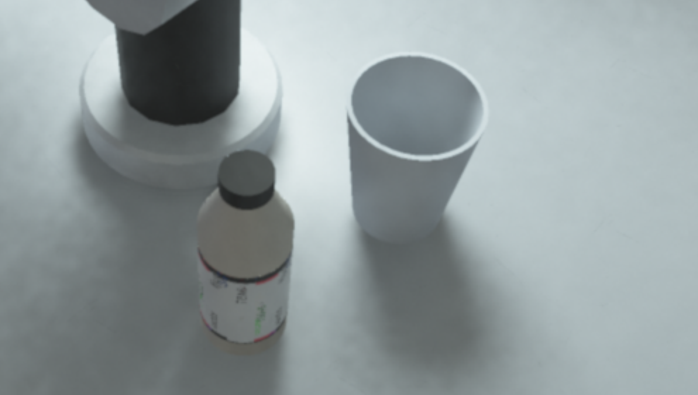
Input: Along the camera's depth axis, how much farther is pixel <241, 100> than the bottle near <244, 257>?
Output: 16.0 centimetres
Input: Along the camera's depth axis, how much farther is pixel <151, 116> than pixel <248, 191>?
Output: 16.4 centimetres
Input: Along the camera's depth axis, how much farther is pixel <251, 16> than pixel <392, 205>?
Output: 15.8 centimetres
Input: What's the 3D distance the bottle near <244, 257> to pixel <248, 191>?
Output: 4.4 centimetres
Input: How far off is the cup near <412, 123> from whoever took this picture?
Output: 73.6 centimetres
